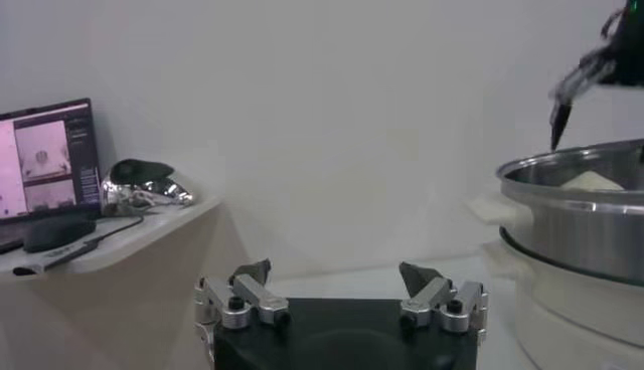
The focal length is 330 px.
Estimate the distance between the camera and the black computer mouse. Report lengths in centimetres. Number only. 49.5
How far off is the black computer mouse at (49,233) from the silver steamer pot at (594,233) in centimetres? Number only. 67.8
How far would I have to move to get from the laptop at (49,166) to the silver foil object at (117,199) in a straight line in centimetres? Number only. 22.5
